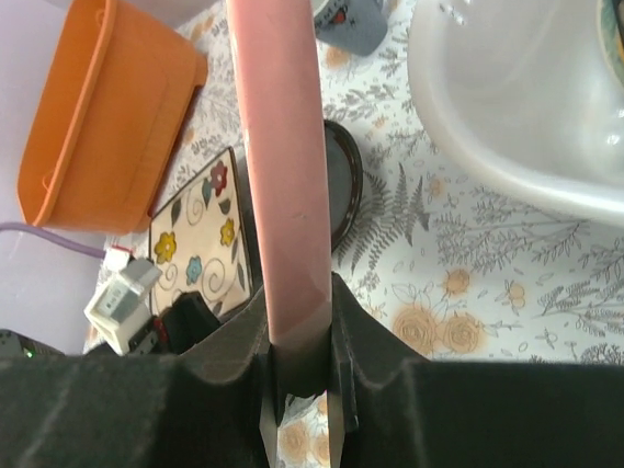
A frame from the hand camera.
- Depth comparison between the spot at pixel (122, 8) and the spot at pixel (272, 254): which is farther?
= spot at pixel (122, 8)
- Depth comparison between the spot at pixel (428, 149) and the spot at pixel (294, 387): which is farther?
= spot at pixel (428, 149)
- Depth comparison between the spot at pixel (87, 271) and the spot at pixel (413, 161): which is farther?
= spot at pixel (87, 271)
